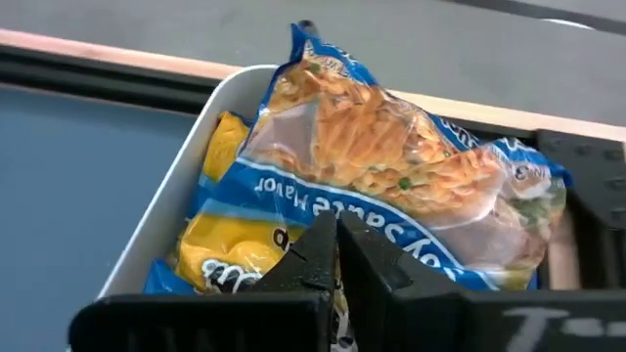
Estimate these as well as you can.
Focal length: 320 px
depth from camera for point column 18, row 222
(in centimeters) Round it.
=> 19 centimeters
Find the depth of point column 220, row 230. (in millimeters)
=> 113 millimeters
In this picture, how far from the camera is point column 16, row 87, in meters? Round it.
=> 0.22 meters
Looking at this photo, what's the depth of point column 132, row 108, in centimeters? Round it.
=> 22 centimeters
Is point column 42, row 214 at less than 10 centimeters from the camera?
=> nope
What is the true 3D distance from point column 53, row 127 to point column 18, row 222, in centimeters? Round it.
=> 6 centimeters
